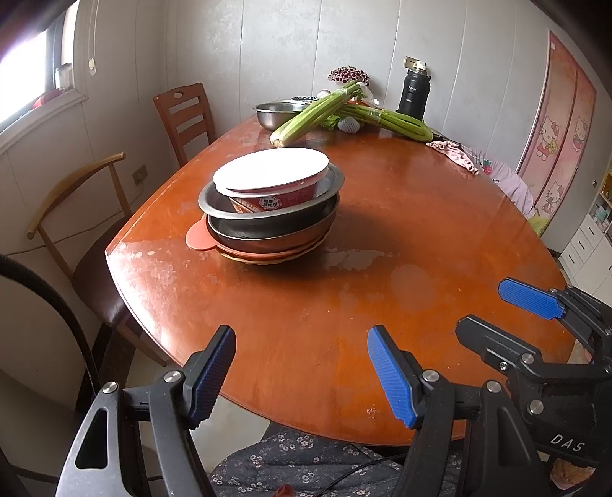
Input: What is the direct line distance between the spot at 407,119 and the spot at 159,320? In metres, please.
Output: 0.835 metres.
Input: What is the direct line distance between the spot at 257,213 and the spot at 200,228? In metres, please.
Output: 0.077 metres.
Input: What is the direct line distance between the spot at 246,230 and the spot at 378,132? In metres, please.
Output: 0.701 metres.
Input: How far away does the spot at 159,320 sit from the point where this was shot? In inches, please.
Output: 7.2 inches.
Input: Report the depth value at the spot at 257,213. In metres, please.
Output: 0.175 metres.
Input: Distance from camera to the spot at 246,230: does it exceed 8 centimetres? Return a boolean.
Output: True
